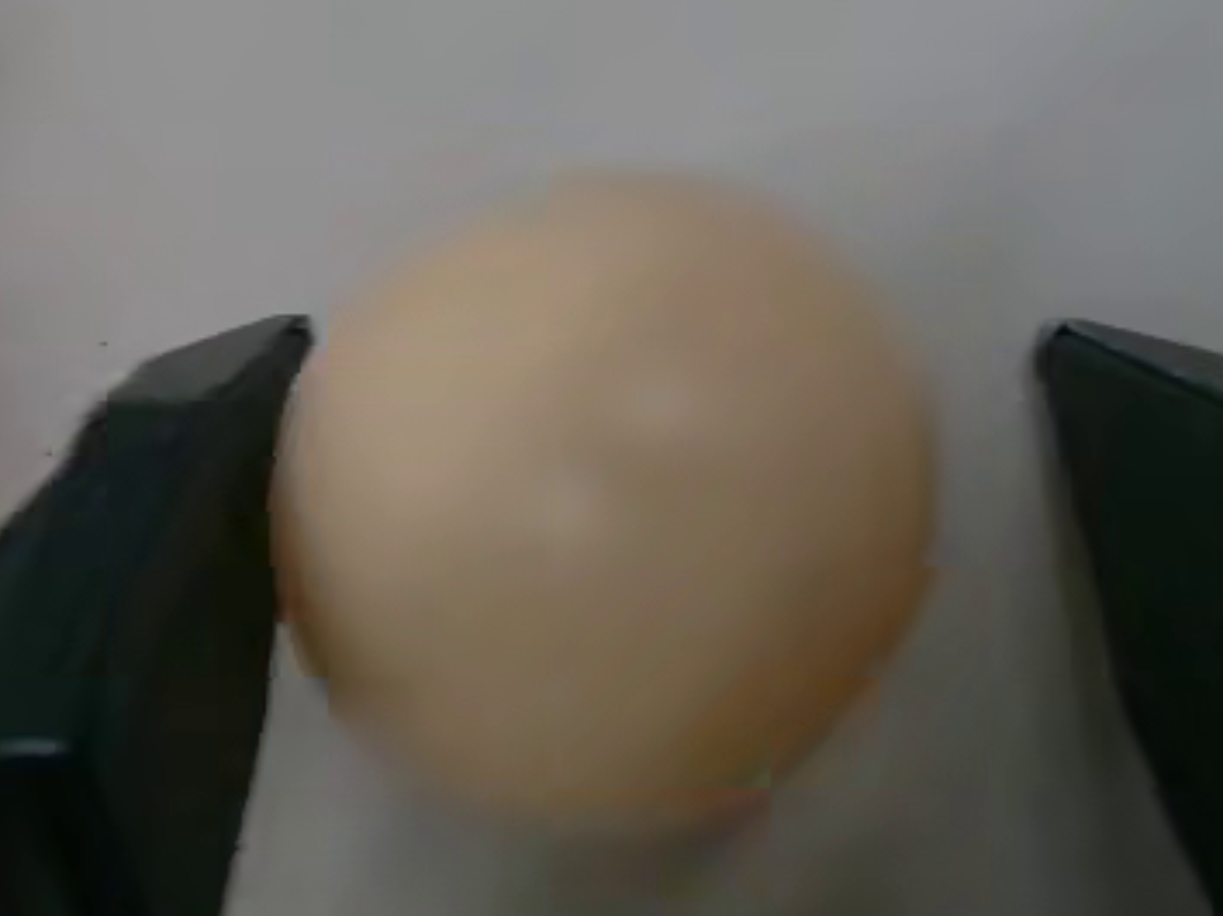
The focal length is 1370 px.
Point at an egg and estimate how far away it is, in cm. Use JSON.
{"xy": [606, 461], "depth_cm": 7.5}
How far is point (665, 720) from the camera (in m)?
0.076
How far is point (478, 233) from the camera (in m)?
0.086
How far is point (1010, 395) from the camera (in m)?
0.099
